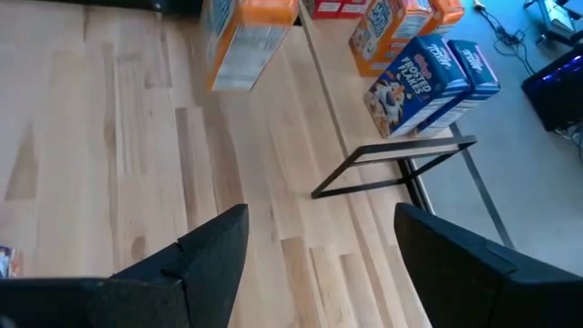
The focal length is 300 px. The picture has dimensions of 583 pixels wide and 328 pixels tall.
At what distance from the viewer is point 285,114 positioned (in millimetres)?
564

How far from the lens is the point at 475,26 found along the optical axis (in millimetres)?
2650

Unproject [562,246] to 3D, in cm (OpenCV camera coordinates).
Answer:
(171.8, 53.4, 190.0)

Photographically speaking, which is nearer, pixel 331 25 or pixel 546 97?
pixel 331 25

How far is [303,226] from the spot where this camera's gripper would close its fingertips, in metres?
0.39

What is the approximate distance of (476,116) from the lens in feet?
7.06

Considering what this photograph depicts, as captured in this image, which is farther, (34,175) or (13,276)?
(34,175)

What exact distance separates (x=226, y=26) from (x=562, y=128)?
3.06 meters

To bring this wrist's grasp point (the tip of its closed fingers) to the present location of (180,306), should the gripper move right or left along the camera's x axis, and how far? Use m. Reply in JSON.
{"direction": "left", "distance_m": 0.034}

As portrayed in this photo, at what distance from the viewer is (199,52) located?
560mm

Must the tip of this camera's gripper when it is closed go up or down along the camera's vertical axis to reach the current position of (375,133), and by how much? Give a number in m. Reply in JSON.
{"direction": "up", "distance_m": 0.062}

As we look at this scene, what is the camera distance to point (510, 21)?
2892 millimetres

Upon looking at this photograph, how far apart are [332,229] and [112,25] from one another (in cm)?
53.2

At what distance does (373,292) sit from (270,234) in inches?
7.61

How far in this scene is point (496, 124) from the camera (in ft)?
7.18

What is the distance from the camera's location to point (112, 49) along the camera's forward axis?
0.51 m

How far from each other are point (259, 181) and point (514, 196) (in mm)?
2096

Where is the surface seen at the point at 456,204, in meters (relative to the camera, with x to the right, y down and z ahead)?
(0.953, 0.241, 1.760)

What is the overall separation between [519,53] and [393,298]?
10.390ft

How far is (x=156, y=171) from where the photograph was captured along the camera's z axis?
448 millimetres

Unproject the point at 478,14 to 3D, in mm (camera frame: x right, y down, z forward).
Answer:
(1709, -1417, 2764)

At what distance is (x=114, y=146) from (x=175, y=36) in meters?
0.25

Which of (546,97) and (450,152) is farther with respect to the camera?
(546,97)

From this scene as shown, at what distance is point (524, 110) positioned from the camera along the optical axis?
2.37 m

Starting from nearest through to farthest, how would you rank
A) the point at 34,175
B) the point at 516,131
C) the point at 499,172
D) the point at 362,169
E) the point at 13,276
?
the point at 13,276
the point at 34,175
the point at 362,169
the point at 499,172
the point at 516,131

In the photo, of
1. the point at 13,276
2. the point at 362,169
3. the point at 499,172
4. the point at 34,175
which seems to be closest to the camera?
the point at 13,276

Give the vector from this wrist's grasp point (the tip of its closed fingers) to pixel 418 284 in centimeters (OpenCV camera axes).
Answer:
(2.6, 1.8, -2.0)
